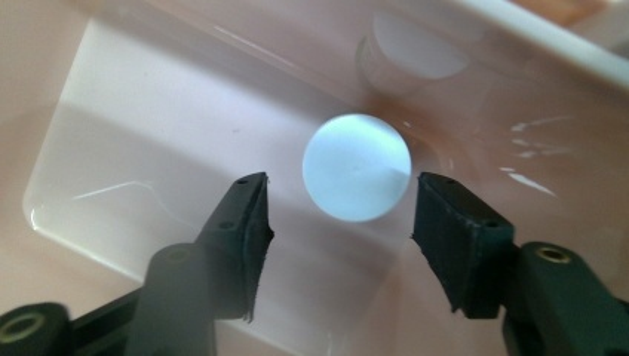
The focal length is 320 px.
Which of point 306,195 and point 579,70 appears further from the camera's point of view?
point 306,195

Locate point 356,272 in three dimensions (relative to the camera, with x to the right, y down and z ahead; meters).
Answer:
(0.025, 0.053, 0.183)

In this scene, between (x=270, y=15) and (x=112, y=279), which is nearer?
(x=270, y=15)

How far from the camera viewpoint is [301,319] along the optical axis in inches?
7.42

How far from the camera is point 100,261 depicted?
0.184 m

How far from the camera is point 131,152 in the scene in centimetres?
17.5

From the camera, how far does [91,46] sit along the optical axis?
0.167 metres

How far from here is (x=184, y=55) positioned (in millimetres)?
166

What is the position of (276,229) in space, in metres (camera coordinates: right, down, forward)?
(-0.020, 0.028, 0.180)

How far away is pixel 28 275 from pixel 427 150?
210mm

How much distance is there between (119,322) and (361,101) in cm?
13.9

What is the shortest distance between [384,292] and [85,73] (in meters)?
0.203

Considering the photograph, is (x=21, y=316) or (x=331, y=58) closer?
(x=21, y=316)

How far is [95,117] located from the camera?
0.172 metres

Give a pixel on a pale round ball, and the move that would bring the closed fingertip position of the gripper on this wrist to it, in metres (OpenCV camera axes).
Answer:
(356, 177), offset (0.007, -0.009, 0.005)

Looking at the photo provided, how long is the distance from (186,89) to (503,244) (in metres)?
0.159

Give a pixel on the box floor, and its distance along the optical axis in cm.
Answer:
(134, 149), 17.4 cm

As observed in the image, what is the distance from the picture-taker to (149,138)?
0.173 metres

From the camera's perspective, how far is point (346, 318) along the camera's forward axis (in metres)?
0.188
